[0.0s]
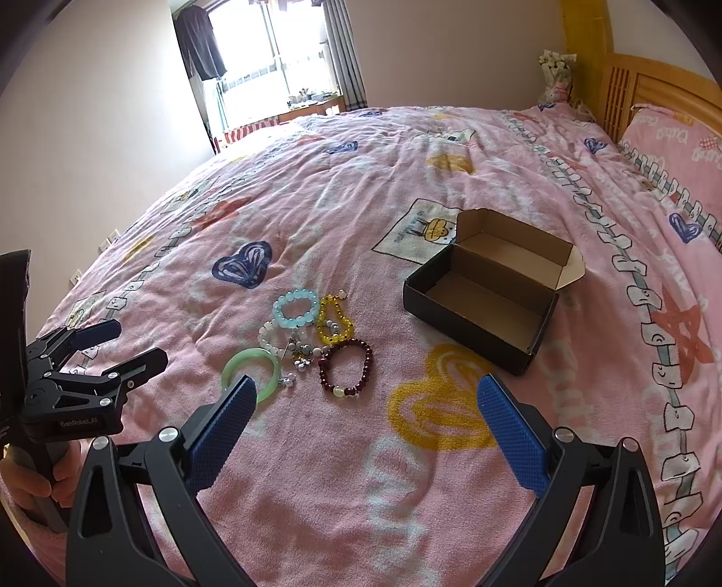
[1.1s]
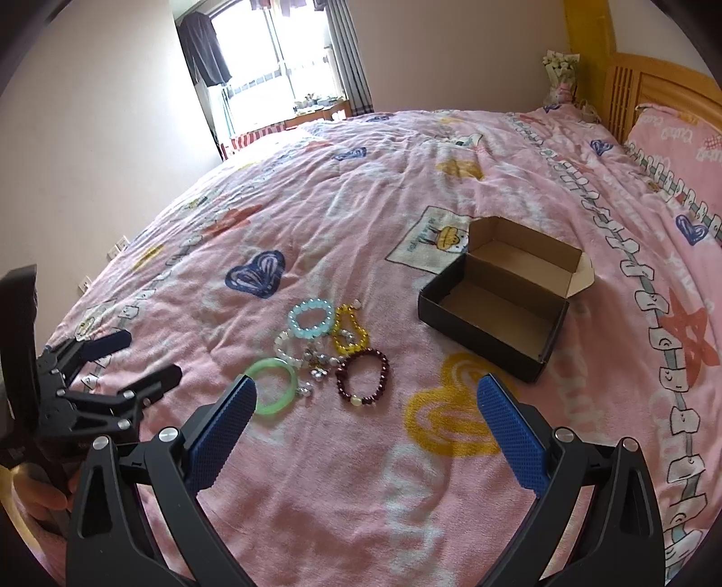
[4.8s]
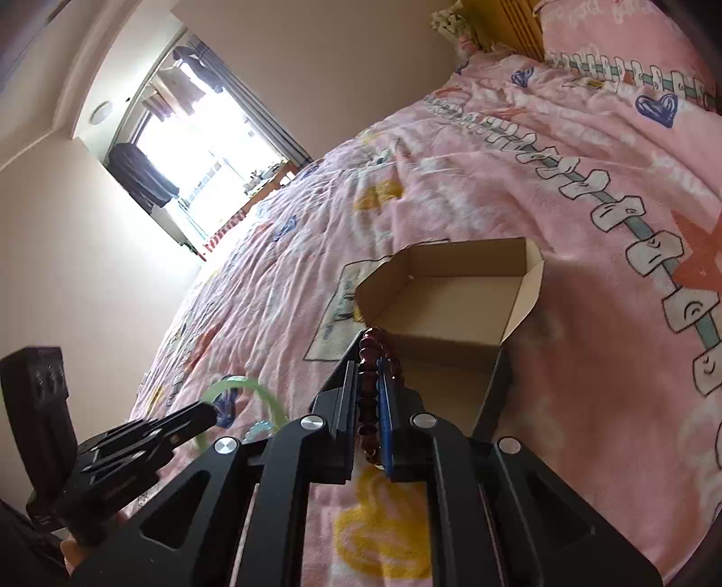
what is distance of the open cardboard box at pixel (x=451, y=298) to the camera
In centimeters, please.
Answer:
About 26.8 cm.
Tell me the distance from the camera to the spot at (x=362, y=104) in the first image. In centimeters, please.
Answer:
About 206.8 cm.
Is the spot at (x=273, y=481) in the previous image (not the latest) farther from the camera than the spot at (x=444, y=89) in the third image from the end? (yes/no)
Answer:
No.
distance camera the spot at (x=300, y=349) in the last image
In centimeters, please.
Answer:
About 37.2 cm.
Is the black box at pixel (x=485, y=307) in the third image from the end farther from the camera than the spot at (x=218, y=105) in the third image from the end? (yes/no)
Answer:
No.
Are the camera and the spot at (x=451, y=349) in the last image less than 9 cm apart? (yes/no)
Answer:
No.
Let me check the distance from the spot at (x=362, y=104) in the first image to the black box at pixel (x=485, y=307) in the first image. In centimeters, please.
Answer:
About 249.2 cm.
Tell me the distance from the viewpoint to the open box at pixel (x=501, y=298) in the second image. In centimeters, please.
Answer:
About 31.9 cm.
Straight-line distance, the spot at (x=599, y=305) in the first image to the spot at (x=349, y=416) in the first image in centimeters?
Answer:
About 33.6 cm.
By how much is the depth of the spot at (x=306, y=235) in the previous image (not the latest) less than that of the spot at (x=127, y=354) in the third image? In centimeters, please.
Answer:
91.5 cm.
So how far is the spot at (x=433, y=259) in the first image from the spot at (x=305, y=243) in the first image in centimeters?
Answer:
About 22.1 cm.
